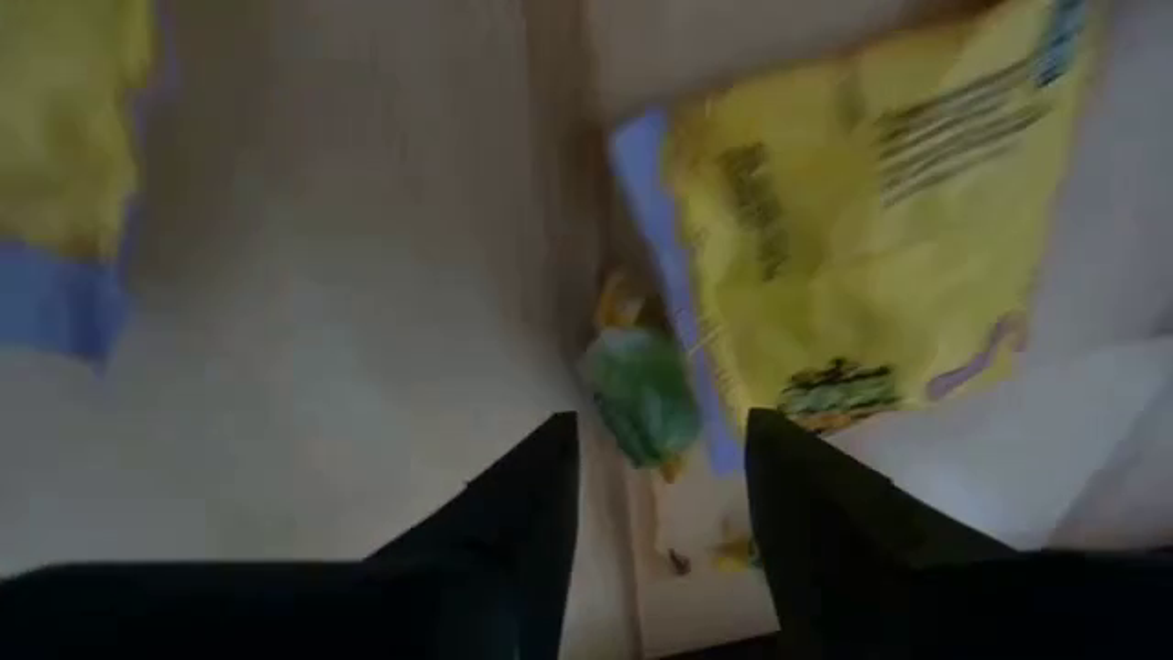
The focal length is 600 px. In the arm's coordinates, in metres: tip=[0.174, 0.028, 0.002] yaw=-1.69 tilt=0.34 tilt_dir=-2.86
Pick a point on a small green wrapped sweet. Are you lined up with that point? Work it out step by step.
Small green wrapped sweet: at (644, 396)
Spot straight below the gripper: (645, 421)
Error right in the image ≈ -0.001 m
Error up in the image ≈ 0.005 m
Image right, in the arm's axes = (cos(yaw), sin(yaw)) = (cos(-1.69), sin(-1.69)) = (-0.119, -0.993)
Image up, in the arm's axes = (-sin(yaw), cos(yaw)) = (0.993, -0.119)
Move = error right · image right + error up · image up = -0.001 · (-0.119, -0.993) + 0.005 · (0.993, -0.119) = (0.005, 0.000) m
Target = tip + move = (0.174, 0.028) + (0.005, 0.000) = (0.179, 0.028) m
Length of the move = √(0.005² + 0.000²) = 0.005 m
Lined up (within 0.02 m)? 0.005 < 0.02, so yes
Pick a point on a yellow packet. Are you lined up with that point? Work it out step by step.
Yellow packet: at (862, 219)
Spot straight below the gripper: (645, 421)
Error right in the image ≈ 0.033 m
Error up in the image ≈ 0.038 m
Image right, in the arm's axes = (cos(yaw), sin(yaw)) = (cos(-1.69), sin(-1.69)) = (-0.119, -0.993)
Image up, in the arm's axes = (-sin(yaw), cos(yaw)) = (0.993, -0.119)
Move = error right · image right + error up · image up = 0.033 · (-0.119, -0.993) + 0.038 · (0.993, -0.119) = (0.034, -0.037) m
Target = tip + move = (0.174, 0.028) + (0.034, -0.037) = (0.208, -0.009) m
Length of the move = √(0.034² + (-0.037)²) = 0.050 m
Lined up (within 0.02 m)? 0.050 ≥ 0.02, so no
